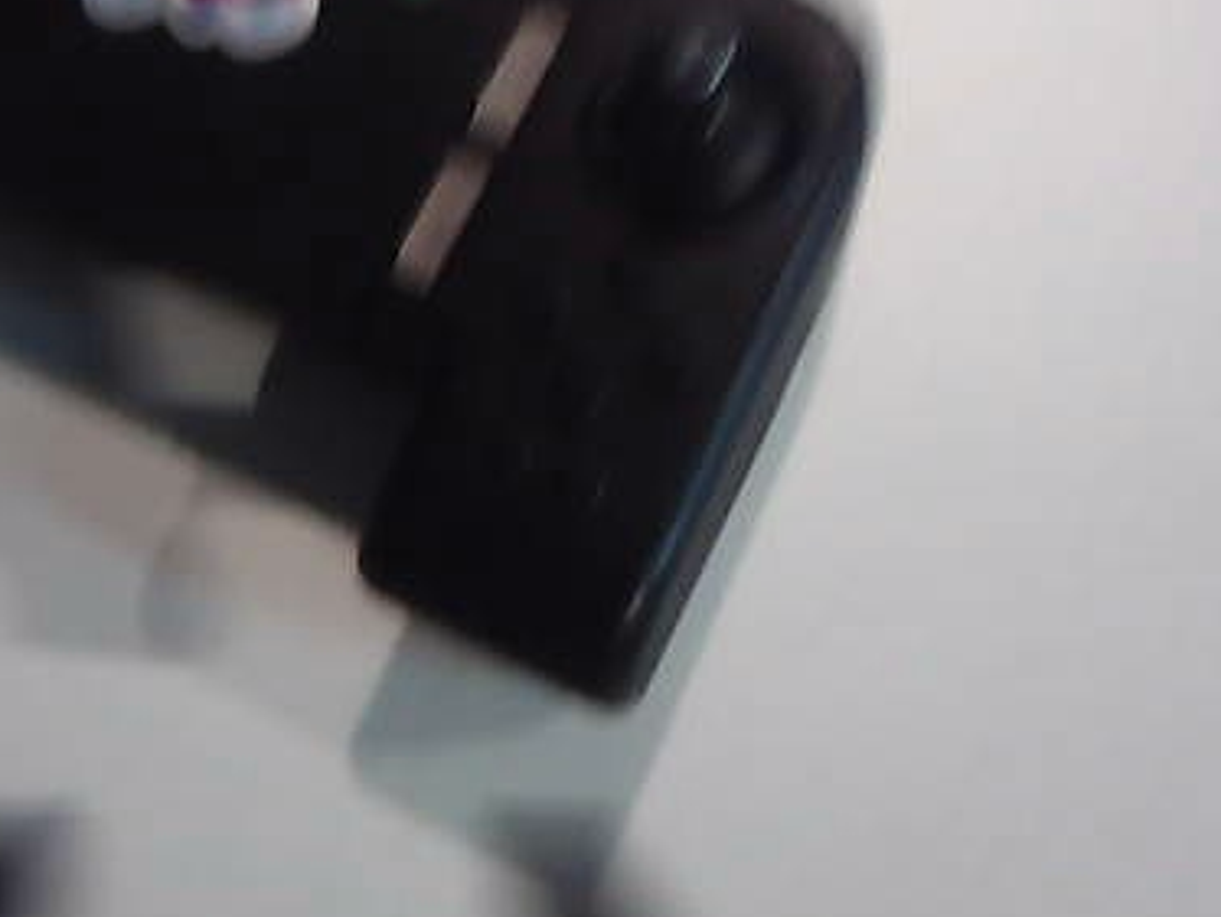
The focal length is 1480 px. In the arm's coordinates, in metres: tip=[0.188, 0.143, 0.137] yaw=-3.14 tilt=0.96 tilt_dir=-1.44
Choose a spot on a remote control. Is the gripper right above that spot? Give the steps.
Remote control: at (190, 158)
Where the gripper would land: (524, 890)
Error right in the picture ≈ -0.046 m
Error up in the picture ≈ 0.100 m
Picture right, in the arm's axes = (cos(yaw), sin(yaw)) = (cos(-3.14), sin(-3.14)) = (-1.000, -0.002)
Picture up, in the arm's axes = (-sin(yaw), cos(yaw)) = (0.002, -1.000)
Move = error right × picture right + error up × picture up = -0.046 × (-1.000, -0.002) + 0.100 × (0.002, -1.000) = (0.046, -0.100) m
Target = tip + move = (0.188, 0.143) + (0.046, -0.100) = (0.234, 0.043) m
Length of the move = √(0.046² + (-0.100)²) = 0.110 m
Lined up (within 0.02 m)? 0.110 ≥ 0.02, so no
